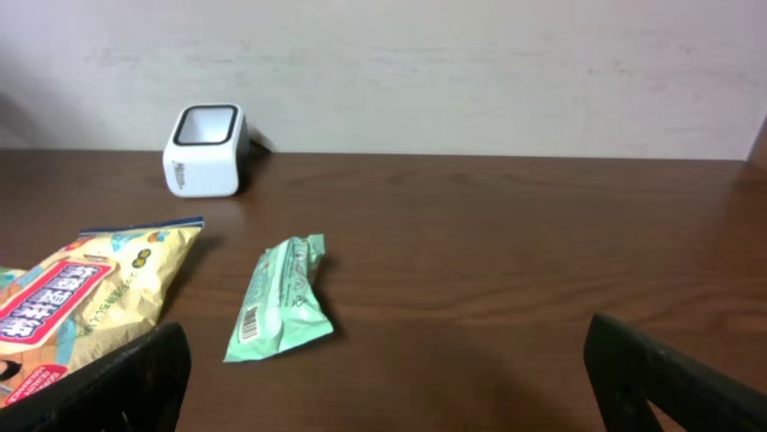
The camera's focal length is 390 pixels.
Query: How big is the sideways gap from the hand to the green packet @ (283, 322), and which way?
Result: Left 70 millimeters.
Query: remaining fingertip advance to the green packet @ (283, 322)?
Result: Around 149 millimeters.
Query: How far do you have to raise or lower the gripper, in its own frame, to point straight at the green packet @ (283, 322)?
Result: Down 115 millimeters.
